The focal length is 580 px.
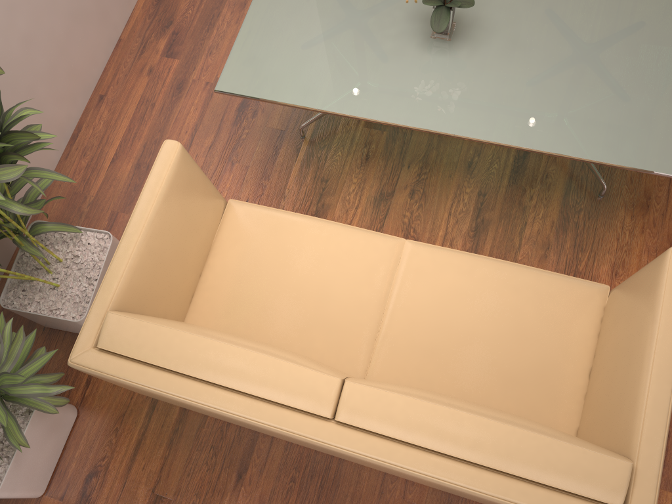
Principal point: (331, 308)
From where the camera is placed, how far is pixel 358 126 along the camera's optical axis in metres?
2.91

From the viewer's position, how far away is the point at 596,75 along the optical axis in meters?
2.18

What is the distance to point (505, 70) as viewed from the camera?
2.24 meters

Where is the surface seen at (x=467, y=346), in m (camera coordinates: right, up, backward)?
(0.49, -0.14, -2.08)

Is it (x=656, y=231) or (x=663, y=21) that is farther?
(x=656, y=231)

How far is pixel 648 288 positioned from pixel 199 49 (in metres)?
2.61

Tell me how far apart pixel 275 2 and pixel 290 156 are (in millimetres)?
694

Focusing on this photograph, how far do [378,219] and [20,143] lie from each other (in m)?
1.50

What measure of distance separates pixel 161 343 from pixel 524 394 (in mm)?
1233

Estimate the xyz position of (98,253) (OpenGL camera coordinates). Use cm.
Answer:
(-103, 24, -255)

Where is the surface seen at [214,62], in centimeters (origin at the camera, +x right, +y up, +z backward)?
(-64, 134, -316)

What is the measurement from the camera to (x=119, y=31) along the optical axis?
3.30 metres

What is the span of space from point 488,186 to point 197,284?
4.64 feet

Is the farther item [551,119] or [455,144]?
[455,144]

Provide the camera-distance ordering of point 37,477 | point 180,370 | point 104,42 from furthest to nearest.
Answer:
1. point 104,42
2. point 37,477
3. point 180,370

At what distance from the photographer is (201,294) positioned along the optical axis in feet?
7.55

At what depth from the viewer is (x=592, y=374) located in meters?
1.99

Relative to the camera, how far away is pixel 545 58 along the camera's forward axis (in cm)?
224

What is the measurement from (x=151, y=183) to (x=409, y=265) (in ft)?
3.23

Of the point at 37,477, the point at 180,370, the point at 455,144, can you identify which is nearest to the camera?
the point at 180,370

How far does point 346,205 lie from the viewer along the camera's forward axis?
9.14 ft

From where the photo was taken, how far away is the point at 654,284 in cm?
173

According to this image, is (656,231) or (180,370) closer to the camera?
(180,370)
